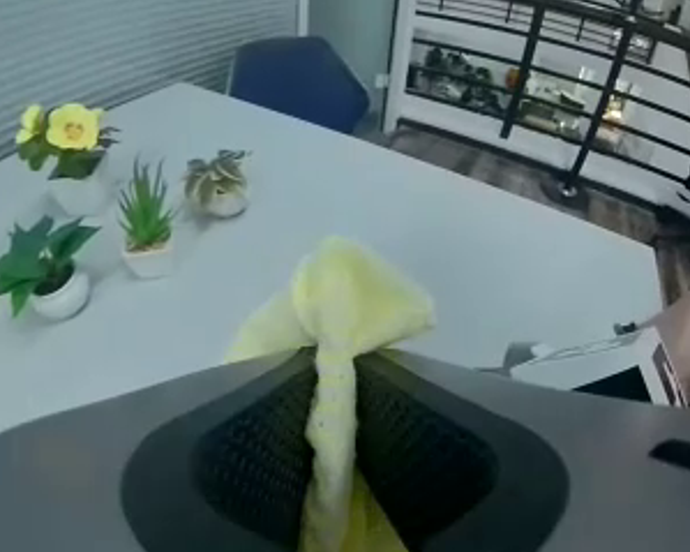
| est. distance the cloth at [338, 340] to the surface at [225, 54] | 100 centimeters |
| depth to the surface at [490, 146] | 195 centimeters |
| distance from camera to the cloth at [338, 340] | 11 centimeters |
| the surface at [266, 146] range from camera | 53 centimeters |
